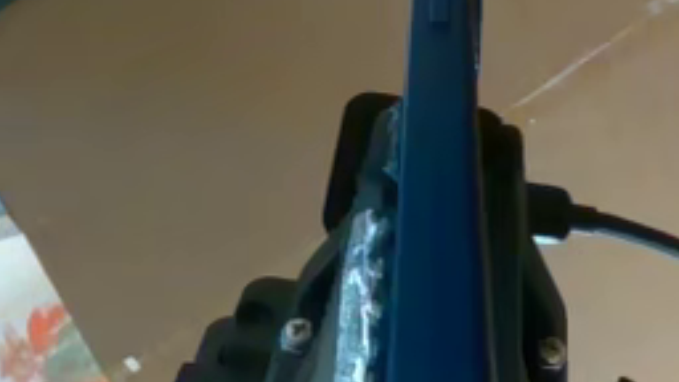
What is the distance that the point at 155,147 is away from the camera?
0.975 meters

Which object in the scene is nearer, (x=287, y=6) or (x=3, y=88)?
(x=287, y=6)

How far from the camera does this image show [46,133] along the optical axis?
1.014m

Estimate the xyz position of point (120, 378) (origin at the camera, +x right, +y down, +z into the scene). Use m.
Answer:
(-0.246, 0.214, 1.043)

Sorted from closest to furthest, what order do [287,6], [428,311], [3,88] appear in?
[428,311], [287,6], [3,88]

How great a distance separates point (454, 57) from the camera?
10.2cm

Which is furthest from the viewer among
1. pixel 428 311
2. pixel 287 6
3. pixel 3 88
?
pixel 3 88

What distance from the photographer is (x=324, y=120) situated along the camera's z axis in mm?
908

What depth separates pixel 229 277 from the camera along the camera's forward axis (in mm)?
974

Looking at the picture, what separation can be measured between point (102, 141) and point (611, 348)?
593mm

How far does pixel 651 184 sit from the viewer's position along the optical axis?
0.817 meters

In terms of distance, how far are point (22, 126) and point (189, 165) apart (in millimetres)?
207

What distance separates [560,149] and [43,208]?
1.930 ft

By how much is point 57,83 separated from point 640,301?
26.47 inches

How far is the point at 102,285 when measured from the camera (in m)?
1.028

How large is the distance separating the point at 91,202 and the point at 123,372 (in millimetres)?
200

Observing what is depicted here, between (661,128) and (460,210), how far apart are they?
0.785 metres

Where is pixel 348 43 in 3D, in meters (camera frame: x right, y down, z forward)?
(0.013, -0.151, 0.886)

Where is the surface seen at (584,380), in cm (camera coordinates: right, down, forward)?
(25.3, 19.4, 86.5)

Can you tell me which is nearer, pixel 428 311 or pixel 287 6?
pixel 428 311

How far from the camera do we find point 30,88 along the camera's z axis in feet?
3.316

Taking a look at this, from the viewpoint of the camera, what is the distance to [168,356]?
1.014m
